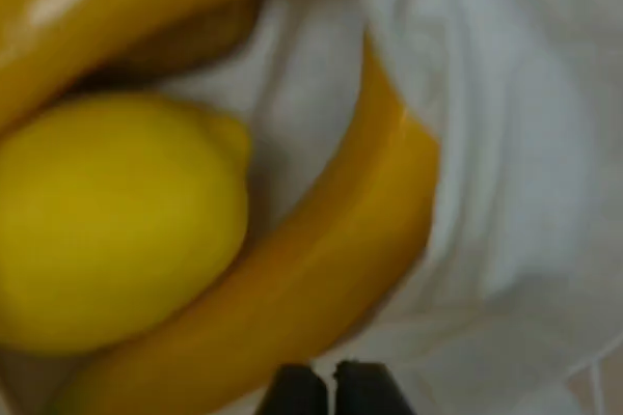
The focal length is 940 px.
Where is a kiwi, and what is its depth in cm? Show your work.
Pixel: (190, 37)
Endpoints: (98, 83), (258, 15)
Size in the image = sqrt((258 - 98)^2 + (83 - 15)^2) = 174 px
Physical size ≈ 5.6 cm
Depth = focal length * physical size / size in the image = 940 * 5.6 / 174 = 30.3 cm
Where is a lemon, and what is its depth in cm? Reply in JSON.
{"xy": [91, 220], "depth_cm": 21.7}
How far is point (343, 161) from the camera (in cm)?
27.0
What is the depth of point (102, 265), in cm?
21.8
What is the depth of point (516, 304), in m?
0.231
